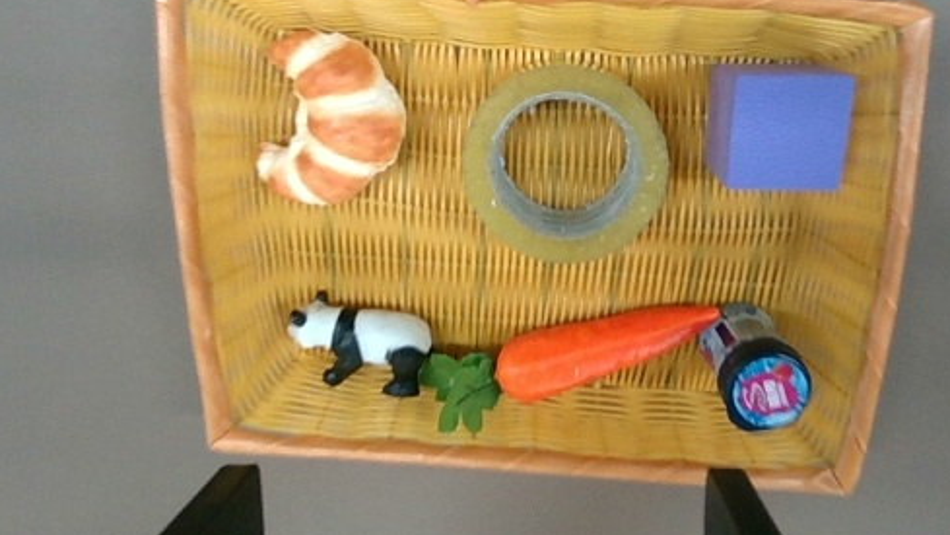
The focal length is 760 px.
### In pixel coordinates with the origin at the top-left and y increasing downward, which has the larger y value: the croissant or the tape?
the tape

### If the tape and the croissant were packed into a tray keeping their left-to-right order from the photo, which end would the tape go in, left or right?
right

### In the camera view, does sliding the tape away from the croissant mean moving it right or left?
right

